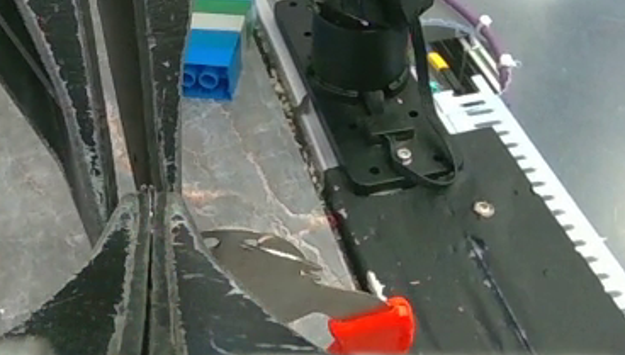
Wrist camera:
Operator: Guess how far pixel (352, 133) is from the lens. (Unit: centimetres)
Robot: Maybe 47.8 cm.
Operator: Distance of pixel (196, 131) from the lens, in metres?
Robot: Looks like 0.489 m.
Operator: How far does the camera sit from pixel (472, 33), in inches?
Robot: It's 21.9 in away.
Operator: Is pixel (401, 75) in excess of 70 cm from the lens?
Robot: No.
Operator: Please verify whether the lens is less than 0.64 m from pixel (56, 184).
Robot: Yes.
